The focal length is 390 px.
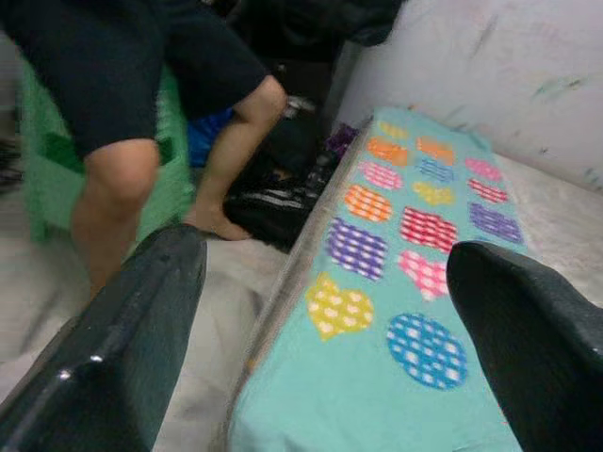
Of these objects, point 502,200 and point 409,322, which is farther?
point 502,200

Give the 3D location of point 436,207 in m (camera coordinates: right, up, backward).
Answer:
(0.328, 0.048, -0.937)

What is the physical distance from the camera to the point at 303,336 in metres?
0.522

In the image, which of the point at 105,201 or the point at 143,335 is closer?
the point at 143,335

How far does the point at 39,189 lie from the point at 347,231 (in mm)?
780

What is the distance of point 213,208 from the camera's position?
1.140 meters

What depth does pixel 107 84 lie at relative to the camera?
2.058 feet

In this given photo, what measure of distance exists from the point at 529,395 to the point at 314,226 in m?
0.723

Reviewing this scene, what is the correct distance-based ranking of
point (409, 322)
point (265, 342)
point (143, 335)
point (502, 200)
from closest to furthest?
1. point (143, 335)
2. point (265, 342)
3. point (409, 322)
4. point (502, 200)

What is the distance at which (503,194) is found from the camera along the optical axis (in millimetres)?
1140

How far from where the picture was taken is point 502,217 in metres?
1.009

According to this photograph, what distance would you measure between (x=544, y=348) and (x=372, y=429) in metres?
0.434

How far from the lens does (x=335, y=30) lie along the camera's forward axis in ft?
3.537

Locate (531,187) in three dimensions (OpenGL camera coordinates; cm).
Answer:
(77.2, 13.2, -128.4)

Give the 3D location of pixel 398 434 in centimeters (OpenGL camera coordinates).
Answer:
(11.1, -24.2, -44.6)

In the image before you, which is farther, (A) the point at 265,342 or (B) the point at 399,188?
(B) the point at 399,188

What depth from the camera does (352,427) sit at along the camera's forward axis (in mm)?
438

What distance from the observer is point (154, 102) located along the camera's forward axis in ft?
2.300

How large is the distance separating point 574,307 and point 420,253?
72.6 centimetres

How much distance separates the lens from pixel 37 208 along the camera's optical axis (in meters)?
0.985

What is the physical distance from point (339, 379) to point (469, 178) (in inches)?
34.43

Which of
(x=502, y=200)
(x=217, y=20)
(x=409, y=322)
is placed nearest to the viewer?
(x=409, y=322)

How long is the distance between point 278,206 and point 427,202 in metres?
0.470
